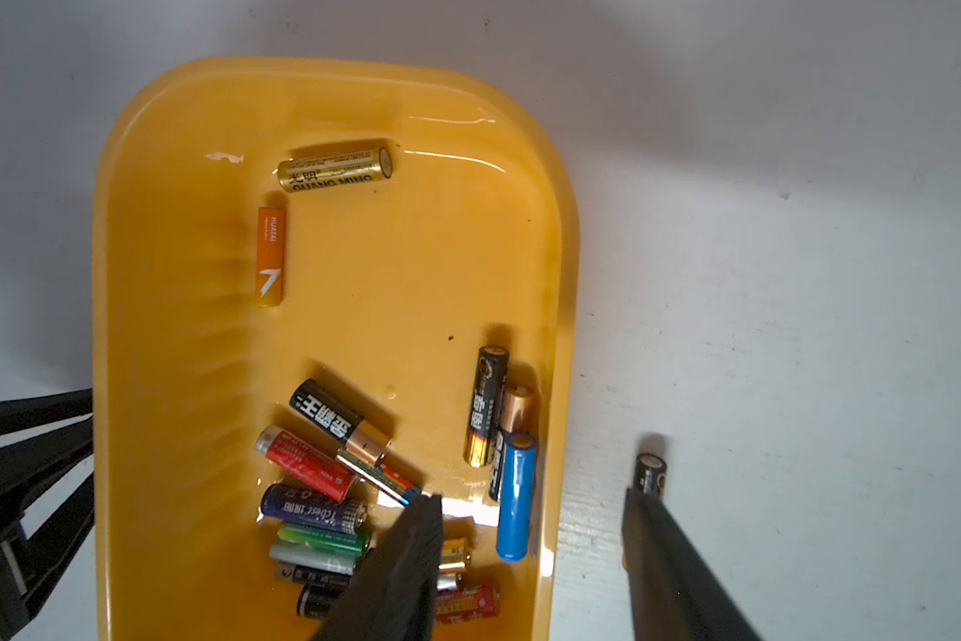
Move the end effector until it points at the gold battery @ column 360, row 164 — how far in each direction, sideways and vertical, in centimeters? -> left 7.3 centimetres, up 4.0 centimetres
If the gripper were to line up with the orange battery @ column 269, row 276, would it shift left or right? -> left
Fingertips to the blue battery @ column 521, row 444, what's the distance, in centimeters? -> 9.2 centimetres
With 22 centimetres more along my pointing direction, would I still be short of the gold battery @ column 360, row 164? -> no
What is the projected distance from the fingertips to the orange battery @ column 269, row 276 along the approach direction, in centimeters? -> 11.5 centimetres
